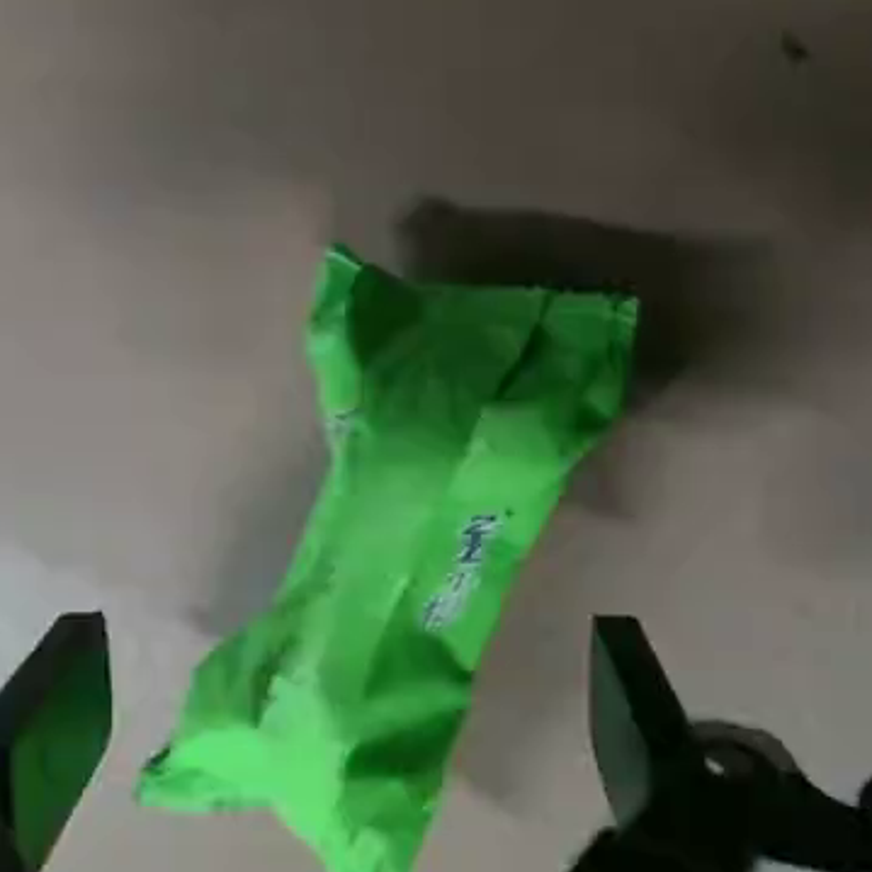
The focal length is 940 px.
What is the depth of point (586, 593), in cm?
18.0
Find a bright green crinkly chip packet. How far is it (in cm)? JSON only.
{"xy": [465, 397], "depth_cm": 15.0}
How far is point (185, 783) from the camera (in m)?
0.168
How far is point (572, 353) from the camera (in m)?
0.155
